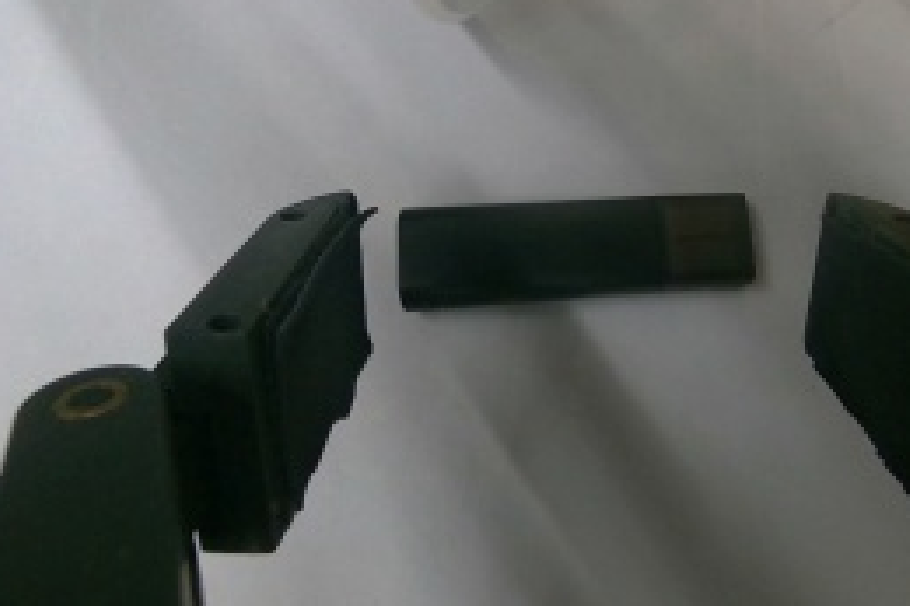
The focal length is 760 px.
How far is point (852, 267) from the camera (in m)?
0.092
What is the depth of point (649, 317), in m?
0.134
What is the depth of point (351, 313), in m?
0.093
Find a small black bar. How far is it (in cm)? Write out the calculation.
Location: (547, 250)
Edge pixels: (401, 260), (750, 233)
Size in the image = √((750 − 401)² + (260 − 233)²) = 350 px
Physical size ≈ 6.0 cm
Distance from the camera = focal length × physical size / size in the image = 760 × 6.0 / 350 = 13.0 cm
